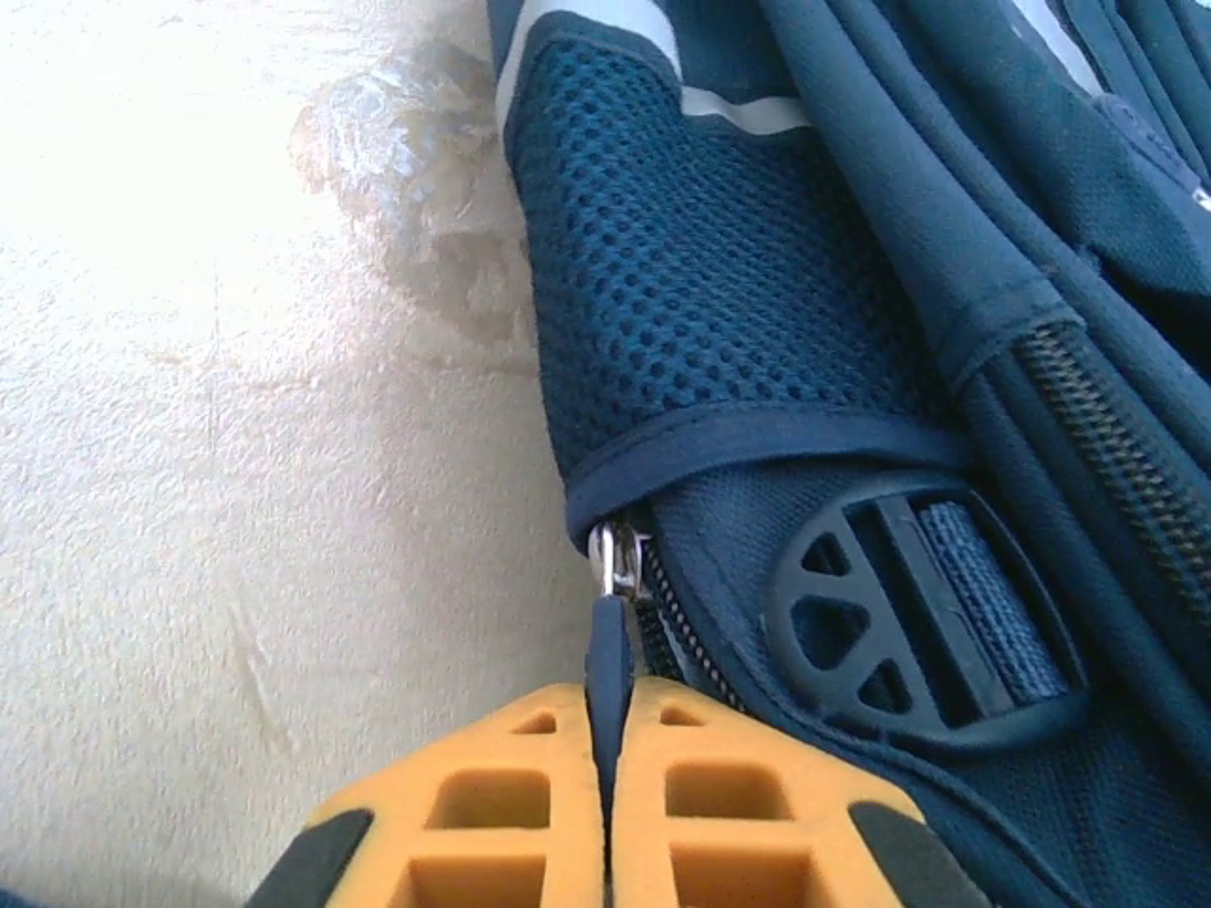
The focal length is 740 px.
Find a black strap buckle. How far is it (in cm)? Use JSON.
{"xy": [884, 632], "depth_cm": 8.3}
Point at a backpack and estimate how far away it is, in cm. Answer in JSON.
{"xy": [873, 254], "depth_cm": 10.8}
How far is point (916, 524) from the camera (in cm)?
8.9
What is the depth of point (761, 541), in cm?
8.7
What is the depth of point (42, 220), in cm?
11.7
